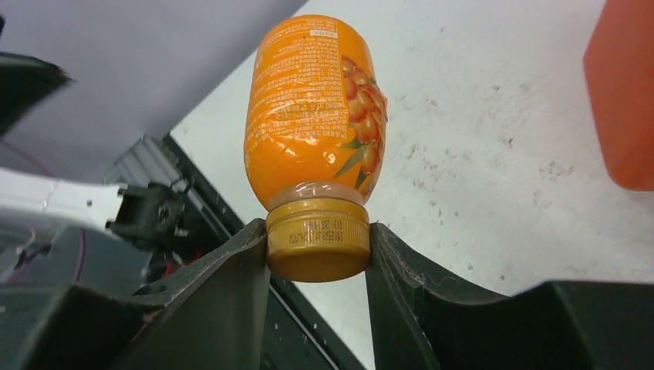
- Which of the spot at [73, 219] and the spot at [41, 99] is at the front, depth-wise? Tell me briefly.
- It's the spot at [41, 99].
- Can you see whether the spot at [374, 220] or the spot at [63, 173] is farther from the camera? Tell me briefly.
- Farther: the spot at [63, 173]
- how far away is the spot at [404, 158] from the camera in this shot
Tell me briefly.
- Somewhere near 50.1 centimetres.
